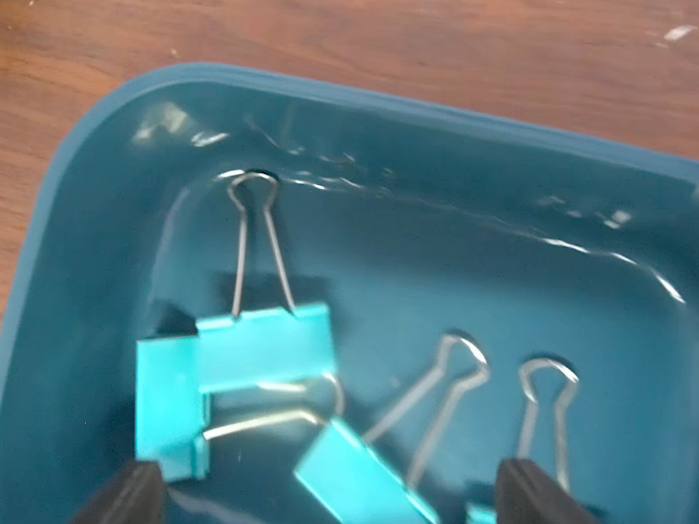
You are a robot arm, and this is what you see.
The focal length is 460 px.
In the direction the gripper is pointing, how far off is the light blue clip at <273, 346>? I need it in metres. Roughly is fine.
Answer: Still 0.08 m.
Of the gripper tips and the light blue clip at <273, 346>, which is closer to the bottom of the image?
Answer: The gripper tips are closer to the bottom edge than the light blue clip at <273, 346>.
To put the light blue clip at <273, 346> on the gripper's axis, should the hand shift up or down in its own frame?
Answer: For pointing at the light blue clip at <273, 346>, the required vertical shift in the gripper's frame is down.
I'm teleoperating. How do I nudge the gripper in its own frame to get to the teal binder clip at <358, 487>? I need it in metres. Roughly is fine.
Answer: Shift 0.02 m right, 0.07 m down and 0.05 m forward.
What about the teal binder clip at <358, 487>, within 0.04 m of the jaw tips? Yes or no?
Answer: no
